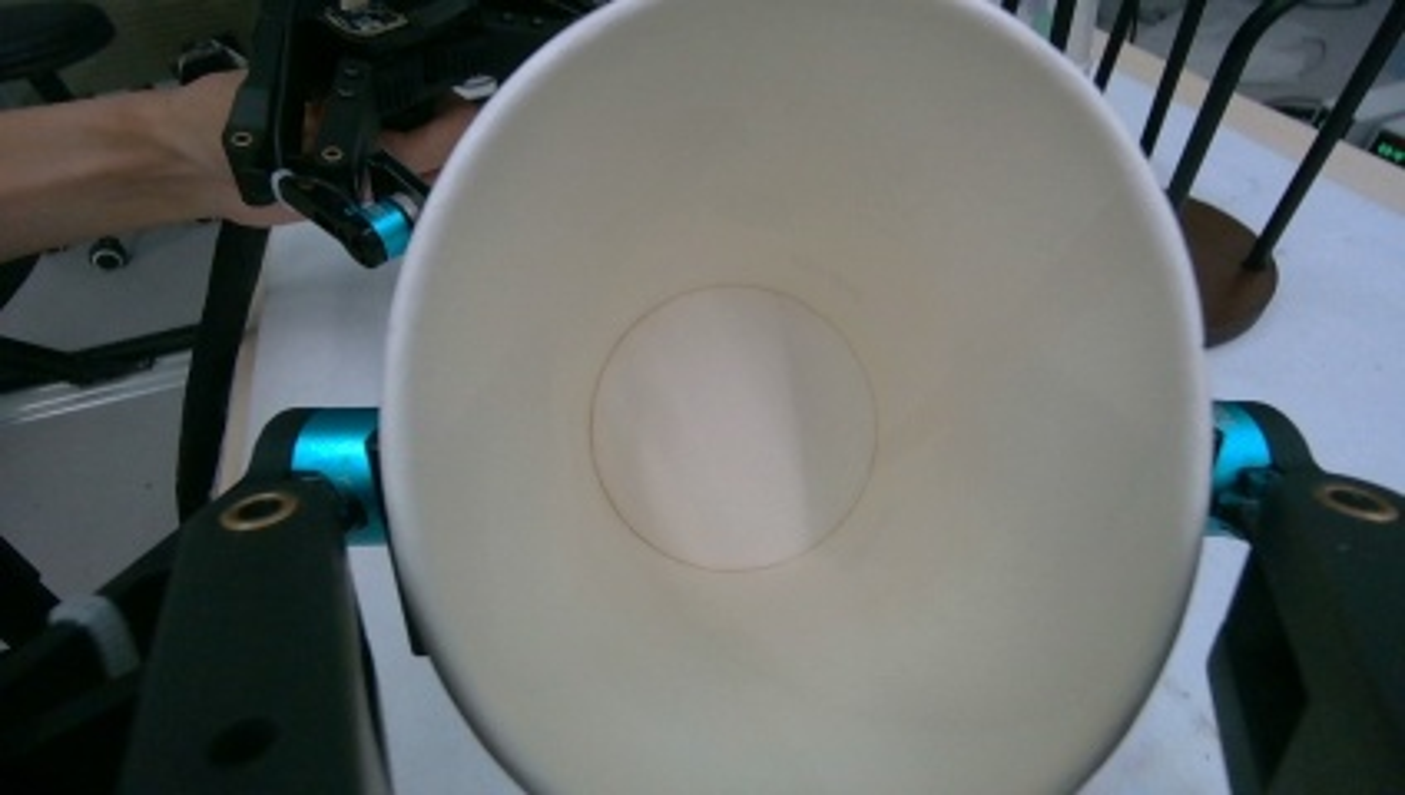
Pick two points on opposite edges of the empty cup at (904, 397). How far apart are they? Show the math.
Physical size ≈ 8.0 cm
Edges: (386, 397), (1207, 397)
Size in pixels = 1207 − 386 = 821 px
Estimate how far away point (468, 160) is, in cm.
6.6
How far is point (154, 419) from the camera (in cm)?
116.5
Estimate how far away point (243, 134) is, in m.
0.207
